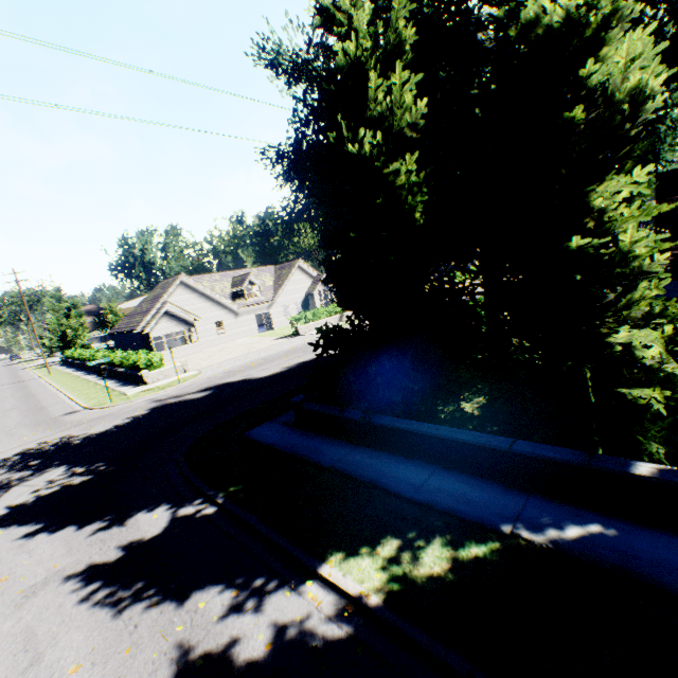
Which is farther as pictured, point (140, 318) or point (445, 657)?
point (140, 318)

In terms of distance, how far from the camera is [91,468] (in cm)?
1080

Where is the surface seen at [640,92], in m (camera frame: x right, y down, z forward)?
(4.14, -3.39, 4.66)

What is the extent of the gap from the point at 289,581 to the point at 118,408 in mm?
16518

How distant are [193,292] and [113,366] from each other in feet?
31.9

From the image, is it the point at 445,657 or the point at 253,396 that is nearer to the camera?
the point at 445,657

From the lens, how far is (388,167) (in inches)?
301

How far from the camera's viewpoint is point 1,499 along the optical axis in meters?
9.91

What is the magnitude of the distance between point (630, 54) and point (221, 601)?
9438 millimetres

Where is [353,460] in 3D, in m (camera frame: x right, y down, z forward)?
(0.34, 2.91, 8.12)

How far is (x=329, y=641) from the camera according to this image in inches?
167

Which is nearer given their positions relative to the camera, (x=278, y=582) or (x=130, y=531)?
(x=278, y=582)

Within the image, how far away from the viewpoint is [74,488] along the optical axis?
966 centimetres

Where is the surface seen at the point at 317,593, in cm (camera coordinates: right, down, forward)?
(-32, 372, 495)

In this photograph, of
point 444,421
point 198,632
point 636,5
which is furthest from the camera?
point 444,421

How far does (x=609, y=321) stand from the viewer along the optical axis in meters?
6.28

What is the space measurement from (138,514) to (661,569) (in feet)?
31.0

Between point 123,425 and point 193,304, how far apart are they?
21.4m

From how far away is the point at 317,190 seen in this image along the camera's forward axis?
8.97m

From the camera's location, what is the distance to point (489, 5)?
927cm

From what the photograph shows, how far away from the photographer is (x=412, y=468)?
732 cm

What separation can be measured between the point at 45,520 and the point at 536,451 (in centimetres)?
1118

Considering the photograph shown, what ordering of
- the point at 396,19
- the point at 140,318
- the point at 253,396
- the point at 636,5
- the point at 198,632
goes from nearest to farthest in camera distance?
1. the point at 198,632
2. the point at 636,5
3. the point at 396,19
4. the point at 253,396
5. the point at 140,318
